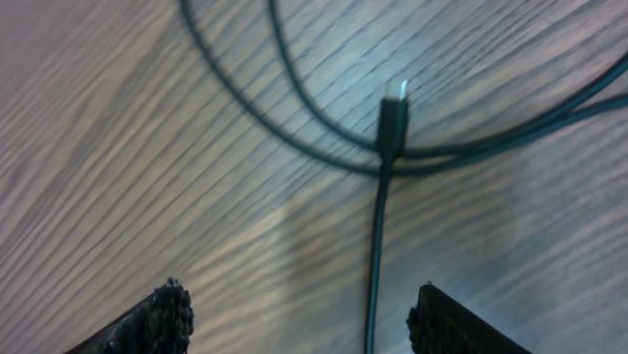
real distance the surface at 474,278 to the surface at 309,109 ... 4.5 inches
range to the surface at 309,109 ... 6.6 inches
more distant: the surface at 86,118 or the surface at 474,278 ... The surface at 86,118
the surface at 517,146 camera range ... 6.0 inches
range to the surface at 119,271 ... 7.9 inches
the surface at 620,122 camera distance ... 5.6 inches
